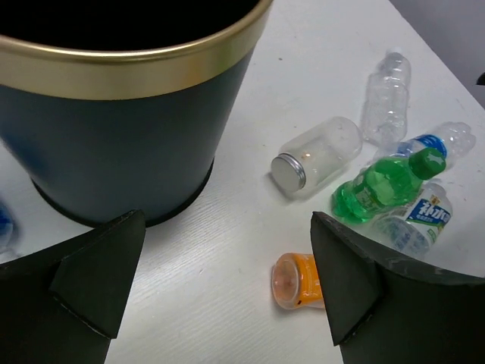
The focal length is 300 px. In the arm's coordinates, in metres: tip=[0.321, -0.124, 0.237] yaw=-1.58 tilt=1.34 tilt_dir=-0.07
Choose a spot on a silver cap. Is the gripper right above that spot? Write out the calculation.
Silver cap: pixel (286, 170)
Spot straight below the gripper: (181, 279)
Offset right in the picture ≈ 0.120 m
Offset up in the picture ≈ 0.135 m
Picture right, in the arm's axes = (cos(yaw), sin(yaw)) = (cos(-1.58), sin(-1.58)) = (-0.009, -1.000)
Picture up, in the arm's axes = (-sin(yaw), cos(yaw)) = (1.000, -0.009)
Move = offset right * picture right + offset up * picture up = 0.120 * (-0.009, -1.000) + 0.135 * (1.000, -0.009) = (0.134, -0.121) m
Target = tip + move = (0.321, -0.124) + (0.134, -0.121) = (0.455, -0.245) m
Length of the move = sqrt(0.134^2 + (-0.121)^2) = 0.181 m
Lined up (within 0.02 m)? 0.181 >= 0.02, so no
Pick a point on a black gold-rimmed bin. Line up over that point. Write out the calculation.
Black gold-rimmed bin: pixel (114, 125)
Spot straight below the gripper: (181, 279)
Offset right in the picture ≈ -0.063 m
Offset up in the picture ≈ 0.053 m
Picture right, in the arm's axes = (cos(yaw), sin(yaw)) = (cos(-1.58), sin(-1.58)) = (-0.009, -1.000)
Picture up, in the arm's axes = (-sin(yaw), cos(yaw)) = (1.000, -0.009)
Move = offset right * picture right + offset up * picture up = -0.063 * (-0.009, -1.000) + 0.053 * (1.000, -0.009) = (0.054, 0.063) m
Target = tip + move = (0.321, -0.124) + (0.054, 0.063) = (0.375, -0.061) m
Length of the move = sqrt(0.054^2 + 0.063^2) = 0.083 m
Lined up before the move (within 0.02 m)? 0.083 >= 0.02, so no
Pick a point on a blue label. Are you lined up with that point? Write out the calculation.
Blue label: pixel (430, 140)
Spot straight below the gripper: (181, 279)
Offset right in the picture ≈ 0.359 m
Offset up in the picture ≈ 0.213 m
Picture right, in the arm's axes = (cos(yaw), sin(yaw)) = (cos(-1.58), sin(-1.58)) = (-0.009, -1.000)
Picture up, in the arm's axes = (-sin(yaw), cos(yaw)) = (1.000, -0.009)
Move = offset right * picture right + offset up * picture up = 0.359 * (-0.009, -1.000) + 0.213 * (1.000, -0.009) = (0.210, -0.361) m
Target = tip + move = (0.321, -0.124) + (0.210, -0.361) = (0.531, -0.485) m
Length of the move = sqrt(0.210^2 + (-0.361)^2) = 0.418 m
Lined up (within 0.02 m)? 0.418 >= 0.02, so no
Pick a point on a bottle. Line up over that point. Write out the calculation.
Bottle: pixel (391, 182)
Spot straight below the gripper: (181, 279)
Offset right in the picture ≈ 0.218 m
Offset up in the picture ≈ 0.100 m
Picture right, in the arm's axes = (cos(yaw), sin(yaw)) = (cos(-1.58), sin(-1.58)) = (-0.009, -1.000)
Picture up, in the arm's axes = (-sin(yaw), cos(yaw)) = (1.000, -0.009)
Move = offset right * picture right + offset up * picture up = 0.218 * (-0.009, -1.000) + 0.100 * (1.000, -0.009) = (0.098, -0.219) m
Target = tip + move = (0.321, -0.124) + (0.098, -0.219) = (0.419, -0.343) m
Length of the move = sqrt(0.098^2 + (-0.219)^2) = 0.240 m
Lined up before the move (within 0.02 m)? 0.240 >= 0.02, so no
